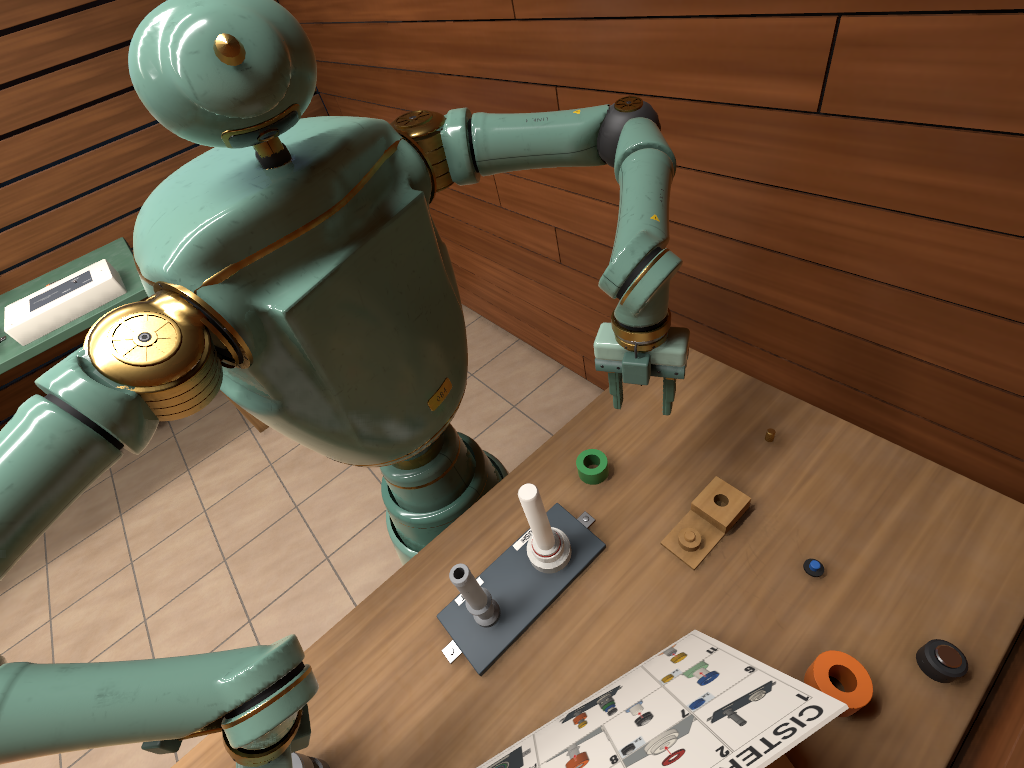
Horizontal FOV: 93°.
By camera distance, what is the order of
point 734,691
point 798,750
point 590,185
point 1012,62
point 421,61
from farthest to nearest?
point 421,61 > point 590,185 > point 1012,62 > point 798,750 > point 734,691

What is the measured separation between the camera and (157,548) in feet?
6.33

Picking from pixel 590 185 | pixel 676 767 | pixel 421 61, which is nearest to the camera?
pixel 676 767

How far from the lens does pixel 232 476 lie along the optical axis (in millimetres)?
2112

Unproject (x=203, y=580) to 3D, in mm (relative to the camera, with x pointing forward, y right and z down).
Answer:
(1785, -1125, 716)

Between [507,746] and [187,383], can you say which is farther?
[507,746]

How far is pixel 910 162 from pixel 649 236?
1.904 feet

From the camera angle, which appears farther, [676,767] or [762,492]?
[762,492]

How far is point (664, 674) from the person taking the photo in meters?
0.58

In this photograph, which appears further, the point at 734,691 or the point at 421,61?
the point at 421,61

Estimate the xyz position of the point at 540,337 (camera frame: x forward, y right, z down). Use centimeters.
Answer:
(214.8, 12.5, -20.4)

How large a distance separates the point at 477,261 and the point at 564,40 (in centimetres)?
110.4

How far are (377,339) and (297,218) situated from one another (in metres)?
0.18

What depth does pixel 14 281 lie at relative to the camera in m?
1.99

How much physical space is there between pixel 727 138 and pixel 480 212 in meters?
1.08

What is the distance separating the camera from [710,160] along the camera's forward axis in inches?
40.76

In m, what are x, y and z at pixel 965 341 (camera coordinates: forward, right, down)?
(0.871, 0.807, -0.076)

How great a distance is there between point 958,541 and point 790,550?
21.4 cm

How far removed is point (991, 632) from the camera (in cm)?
59.6

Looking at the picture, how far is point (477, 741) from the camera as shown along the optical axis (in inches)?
24.88

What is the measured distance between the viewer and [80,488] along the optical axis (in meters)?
0.45

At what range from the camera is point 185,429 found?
2398mm

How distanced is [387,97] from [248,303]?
172.9 centimetres
